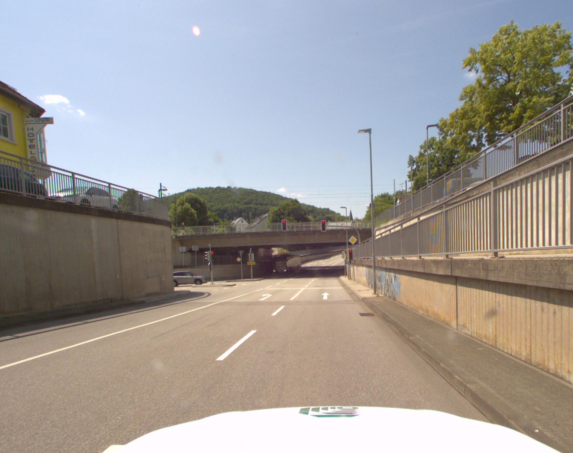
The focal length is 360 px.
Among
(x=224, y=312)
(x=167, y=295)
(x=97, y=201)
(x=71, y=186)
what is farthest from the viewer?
(x=167, y=295)

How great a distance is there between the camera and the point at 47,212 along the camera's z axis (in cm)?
1415

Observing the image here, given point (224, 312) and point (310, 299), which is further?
point (310, 299)

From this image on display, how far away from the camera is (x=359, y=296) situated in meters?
18.1

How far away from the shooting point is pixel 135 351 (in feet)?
23.2

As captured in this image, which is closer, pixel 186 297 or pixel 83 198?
pixel 83 198

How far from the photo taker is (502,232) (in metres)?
5.37

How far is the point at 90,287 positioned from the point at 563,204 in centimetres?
1671

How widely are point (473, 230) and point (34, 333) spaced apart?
35.3 feet

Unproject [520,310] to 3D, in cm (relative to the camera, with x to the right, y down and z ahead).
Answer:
(327, 115, 465)

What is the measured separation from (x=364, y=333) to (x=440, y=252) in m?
2.70

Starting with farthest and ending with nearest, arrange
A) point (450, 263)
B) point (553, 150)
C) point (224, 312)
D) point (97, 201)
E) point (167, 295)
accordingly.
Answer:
point (167, 295) → point (97, 201) → point (224, 312) → point (450, 263) → point (553, 150)

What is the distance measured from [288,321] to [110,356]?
5143mm

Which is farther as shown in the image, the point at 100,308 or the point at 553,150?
the point at 100,308

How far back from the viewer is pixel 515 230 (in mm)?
4982

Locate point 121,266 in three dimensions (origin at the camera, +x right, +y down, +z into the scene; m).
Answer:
(-7.87, 2.02, 18.49)

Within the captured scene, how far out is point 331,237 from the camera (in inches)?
2150

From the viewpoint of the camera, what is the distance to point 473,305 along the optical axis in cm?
627

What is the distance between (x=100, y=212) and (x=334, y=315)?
11.5 m

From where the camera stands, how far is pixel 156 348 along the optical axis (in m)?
7.29

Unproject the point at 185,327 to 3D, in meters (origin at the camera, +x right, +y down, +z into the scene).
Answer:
(-2.66, 2.72, 9.88)

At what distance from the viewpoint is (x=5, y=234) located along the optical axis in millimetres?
12291

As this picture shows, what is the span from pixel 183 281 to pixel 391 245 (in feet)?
96.9
